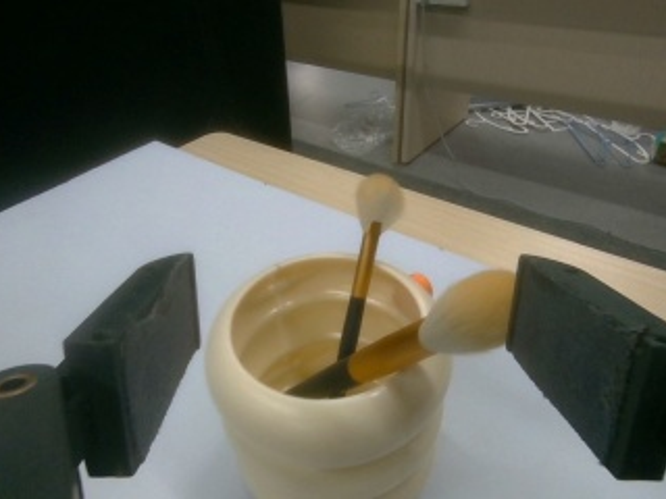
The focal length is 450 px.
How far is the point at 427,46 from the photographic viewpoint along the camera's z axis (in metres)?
1.59

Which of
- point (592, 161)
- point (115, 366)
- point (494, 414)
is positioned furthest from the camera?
point (592, 161)

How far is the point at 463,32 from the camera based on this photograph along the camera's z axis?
4.889ft

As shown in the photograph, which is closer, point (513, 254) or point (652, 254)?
point (513, 254)

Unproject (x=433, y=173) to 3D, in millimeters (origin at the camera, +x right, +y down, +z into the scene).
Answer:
(397, -301, 1813)

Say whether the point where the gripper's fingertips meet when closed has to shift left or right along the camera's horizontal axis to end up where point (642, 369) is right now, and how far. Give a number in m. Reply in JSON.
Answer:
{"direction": "right", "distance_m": 0.041}

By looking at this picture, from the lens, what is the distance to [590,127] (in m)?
2.08

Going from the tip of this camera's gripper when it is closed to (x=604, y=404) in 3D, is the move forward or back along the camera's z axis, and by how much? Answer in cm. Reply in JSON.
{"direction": "back", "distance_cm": 3.9}

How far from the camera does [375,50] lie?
170.9cm

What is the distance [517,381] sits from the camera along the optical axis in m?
0.28

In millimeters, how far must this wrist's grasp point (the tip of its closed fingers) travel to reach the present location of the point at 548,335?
46

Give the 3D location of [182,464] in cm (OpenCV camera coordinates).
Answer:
(-8.2, 11.7, 24.1)

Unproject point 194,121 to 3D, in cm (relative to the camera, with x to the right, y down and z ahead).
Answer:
(-36.6, -33.8, 117.7)

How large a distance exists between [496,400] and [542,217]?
4.763 feet

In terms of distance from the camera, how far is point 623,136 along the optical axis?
2014mm

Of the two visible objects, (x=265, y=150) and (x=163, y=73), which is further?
(x=163, y=73)

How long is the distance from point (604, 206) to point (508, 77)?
0.56 meters

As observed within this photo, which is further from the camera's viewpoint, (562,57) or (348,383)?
(562,57)

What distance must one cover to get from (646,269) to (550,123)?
77.97 inches

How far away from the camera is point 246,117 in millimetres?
1316

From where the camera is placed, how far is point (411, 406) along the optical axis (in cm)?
16.5

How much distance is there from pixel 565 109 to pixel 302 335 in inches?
58.66

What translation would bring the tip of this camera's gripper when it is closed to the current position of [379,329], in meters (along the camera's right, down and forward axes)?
(0.020, 0.034, 0.118)

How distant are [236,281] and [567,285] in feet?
0.97

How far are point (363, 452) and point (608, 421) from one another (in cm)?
10.6

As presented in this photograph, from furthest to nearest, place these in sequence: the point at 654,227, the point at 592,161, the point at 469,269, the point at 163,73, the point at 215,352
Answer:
the point at 592,161, the point at 654,227, the point at 163,73, the point at 469,269, the point at 215,352

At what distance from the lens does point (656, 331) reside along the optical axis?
0.07 meters
